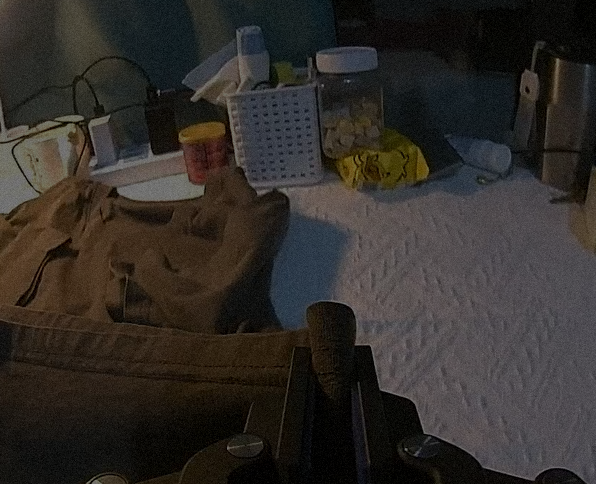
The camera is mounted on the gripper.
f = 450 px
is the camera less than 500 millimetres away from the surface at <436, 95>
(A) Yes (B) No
B

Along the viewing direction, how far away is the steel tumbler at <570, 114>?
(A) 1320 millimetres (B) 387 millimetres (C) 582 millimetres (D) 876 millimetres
B

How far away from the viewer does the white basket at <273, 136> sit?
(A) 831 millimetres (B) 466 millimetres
B

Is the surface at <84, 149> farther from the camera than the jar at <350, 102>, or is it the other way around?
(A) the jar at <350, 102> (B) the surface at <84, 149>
B

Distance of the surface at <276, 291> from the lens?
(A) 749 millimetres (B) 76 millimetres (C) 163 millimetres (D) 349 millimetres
D

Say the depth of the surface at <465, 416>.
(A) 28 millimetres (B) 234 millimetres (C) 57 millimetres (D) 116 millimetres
B

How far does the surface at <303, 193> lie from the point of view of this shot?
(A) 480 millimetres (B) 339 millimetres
A

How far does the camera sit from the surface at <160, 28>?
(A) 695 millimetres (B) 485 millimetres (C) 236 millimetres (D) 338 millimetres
B

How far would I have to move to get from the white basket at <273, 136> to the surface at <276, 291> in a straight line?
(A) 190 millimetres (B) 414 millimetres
A

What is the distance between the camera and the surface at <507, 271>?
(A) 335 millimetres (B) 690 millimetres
A

